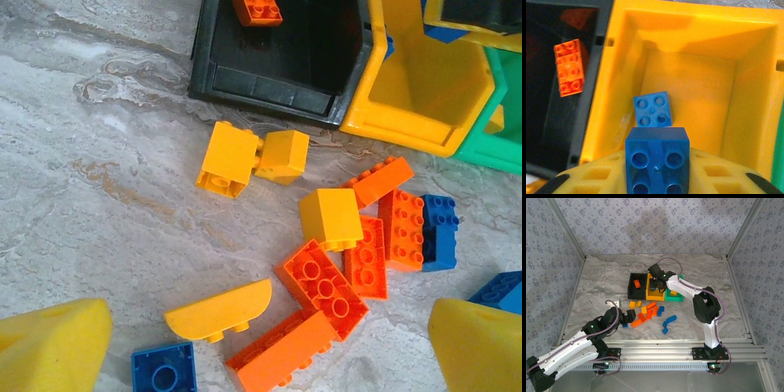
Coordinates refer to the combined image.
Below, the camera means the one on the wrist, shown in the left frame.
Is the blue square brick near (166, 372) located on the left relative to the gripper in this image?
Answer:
Yes
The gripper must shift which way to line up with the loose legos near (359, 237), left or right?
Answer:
Right
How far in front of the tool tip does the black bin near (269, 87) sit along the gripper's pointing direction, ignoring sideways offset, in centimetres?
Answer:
17.5 centimetres
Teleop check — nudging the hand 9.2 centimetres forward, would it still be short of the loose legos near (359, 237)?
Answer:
Yes
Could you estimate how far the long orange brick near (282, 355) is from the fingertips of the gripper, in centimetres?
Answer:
10.8 centimetres
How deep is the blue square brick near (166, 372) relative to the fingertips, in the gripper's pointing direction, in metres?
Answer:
0.047 metres
